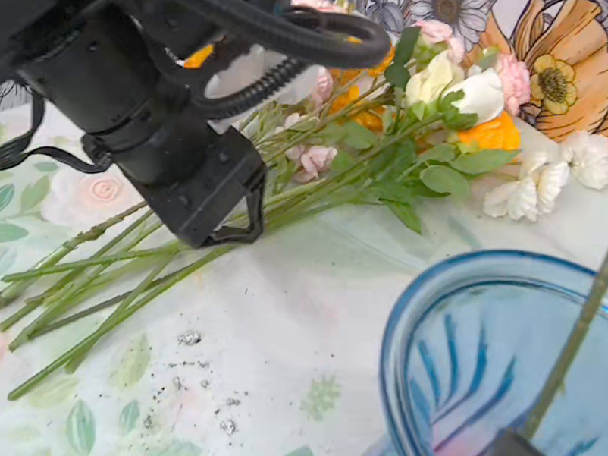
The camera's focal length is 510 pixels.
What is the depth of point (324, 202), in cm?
49.6
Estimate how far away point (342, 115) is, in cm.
54.6
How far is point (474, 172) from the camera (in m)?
0.457
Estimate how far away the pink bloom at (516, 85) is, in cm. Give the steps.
Actual size ~ 5.6 cm
Edge pixels: (507, 53), (522, 106)
Apparent size = sqrt((522 - 507)**2 + (106 - 53)**2) = 55 px
Depth = focal length * actual size / apparent size = 510 * 5.6 / 55 = 51.9 cm
